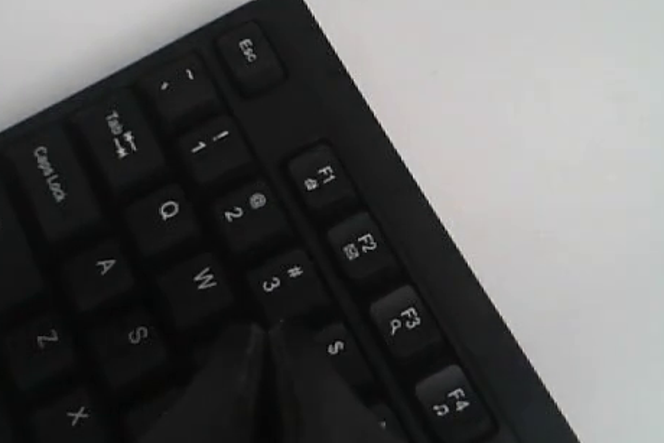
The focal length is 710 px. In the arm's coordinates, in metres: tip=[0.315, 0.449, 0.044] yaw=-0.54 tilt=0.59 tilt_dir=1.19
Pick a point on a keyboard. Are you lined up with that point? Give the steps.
Keyboard: pixel (33, 295)
Going straight down, the gripper lands at: (278, 403)
Error right in the picture ≈ -0.057 m
Error up in the picture ≈ 0.024 m
Picture right, in the arm's axes = (cos(yaw), sin(yaw)) = (cos(-0.54), sin(-0.54)) = (0.858, -0.514)
Picture up, in the arm's axes = (-sin(yaw), cos(yaw)) = (0.514, 0.858)
Move = error right * picture right + error up * picture up = -0.057 * (0.858, -0.514) + 0.024 * (0.514, 0.858) = (-0.037, 0.050) m
Goal = tip + move = (0.315, 0.449) + (-0.037, 0.050) = (0.278, 0.499) m
Distance to move = sqrt((-0.037)^2 + 0.050^2) = 0.062 m
Lined up (within 0.02 m)? 0.062 >= 0.02, so no
